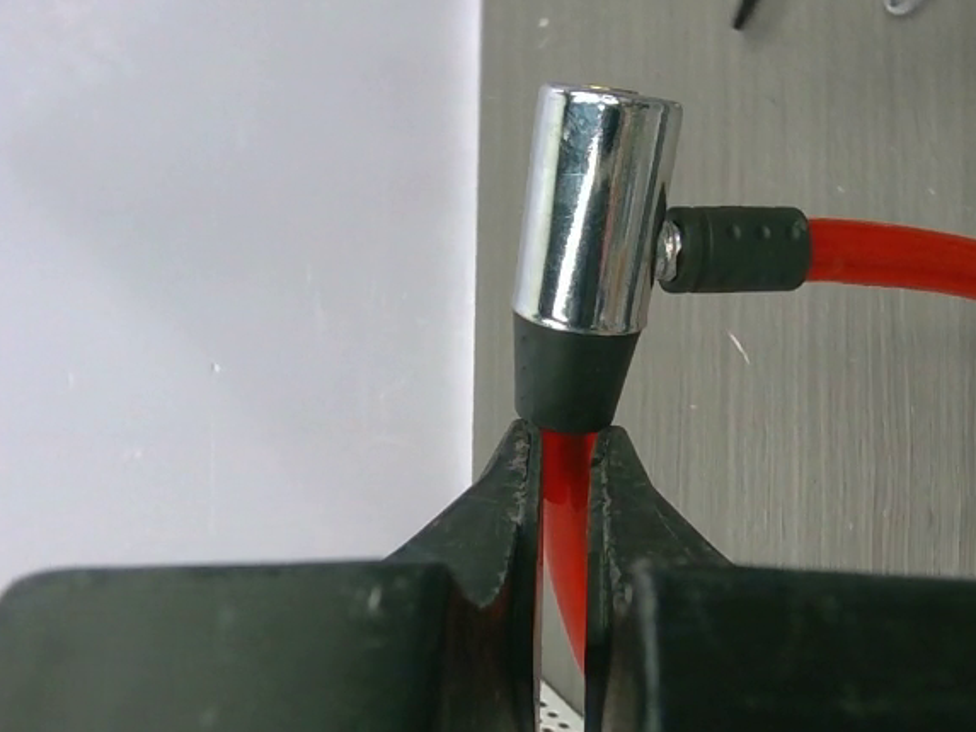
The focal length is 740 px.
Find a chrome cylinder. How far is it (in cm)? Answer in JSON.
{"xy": [603, 150], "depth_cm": 11.8}
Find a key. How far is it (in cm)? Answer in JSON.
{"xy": [898, 2], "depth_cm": 38.7}
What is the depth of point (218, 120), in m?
0.612
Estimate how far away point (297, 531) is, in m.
0.658
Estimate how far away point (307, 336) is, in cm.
65.9
